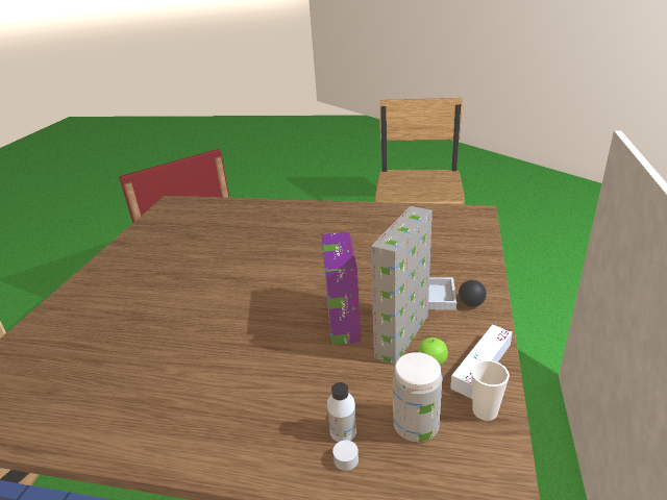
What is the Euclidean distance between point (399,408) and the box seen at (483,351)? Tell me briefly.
Best guess: 262 millimetres.

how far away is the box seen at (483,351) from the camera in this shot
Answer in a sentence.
It's about 1049 millimetres away.

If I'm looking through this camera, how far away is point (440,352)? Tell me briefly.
Looks like 1042 millimetres.

